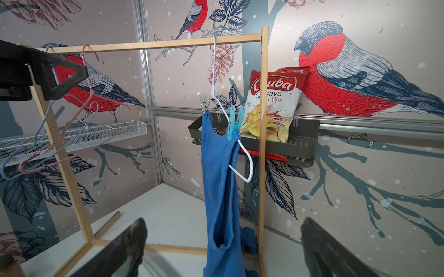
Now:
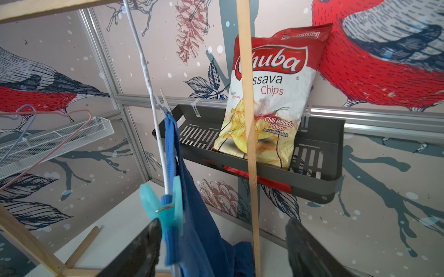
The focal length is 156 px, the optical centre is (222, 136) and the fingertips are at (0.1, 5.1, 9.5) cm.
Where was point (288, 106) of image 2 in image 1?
[285, 109]
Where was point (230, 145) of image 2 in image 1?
[247, 133]
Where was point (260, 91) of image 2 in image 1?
[267, 100]
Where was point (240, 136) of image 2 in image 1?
[253, 127]
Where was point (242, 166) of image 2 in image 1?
[255, 145]
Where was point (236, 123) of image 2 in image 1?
[250, 122]
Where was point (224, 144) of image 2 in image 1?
[243, 133]
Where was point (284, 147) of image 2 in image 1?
[282, 134]
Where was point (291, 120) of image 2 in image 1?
[287, 117]
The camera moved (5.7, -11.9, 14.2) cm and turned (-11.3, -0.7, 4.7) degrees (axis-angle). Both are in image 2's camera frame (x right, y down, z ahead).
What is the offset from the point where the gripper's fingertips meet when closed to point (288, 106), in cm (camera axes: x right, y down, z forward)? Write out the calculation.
Match in image 1: (285, 109)
Lens distortion: small
Without the rotation = (285, 109) rotated by (11.3, 0.7, -4.7) degrees = (287, 70)
Parallax in y = 70 - 106 = -36 px
Pixels from centre = 70 - 136 = -66 px
Depth = (focal length × move down - pixels from centre × move ahead) / parallax = (156 × (-11.9) - (-66) × 14.2) / (-36) = (-1856.4 - (-937.2)) / (-36) = -919.2 / (-36) = 25.5 cm
Right of the camera ≈ 10.9 cm
Down from the camera ≈ -4.6 cm
From the fingertips = (right, down, depth) - fingertips = (10.9, -4.6, 25.5) - (0.1, 5.1, 9.5) = (10.8, -9.7, 16.0) cm
Between the fingers? no
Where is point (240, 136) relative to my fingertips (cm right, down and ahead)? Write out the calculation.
Match in image 1: (253, 127)
Lens distortion: small
Without the rotation = (253, 127) rotated by (11.3, 0.7, -4.7) degrees = (254, 93)
Parallax in y = 93 - 136 = -43 px
Pixels from centre = 93 - 136 = -43 px
Depth = (focal length × move down - pixels from centre × move ahead) / parallax = (156 × (-11.9) - (-43) × 14.2) / (-43) = (-1856.4 - (-610.6)) / (-43) = -1245.8 / (-43) = 29.0 cm
Right of the camera = (x - centre x) × depth / focal length = (240 - 222) × 29.0 / 156 = 3.3 cm
Down from the camera = (y - centre y) × depth / focal length = (136 - 136) × 29.0 / 156 = 0.0 cm
From the fingertips = (right, down, depth) - fingertips = (3.3, 0.0, 29.0) - (0.1, 5.1, 9.5) = (3.2, -5.1, 19.5) cm
Between the fingers? no
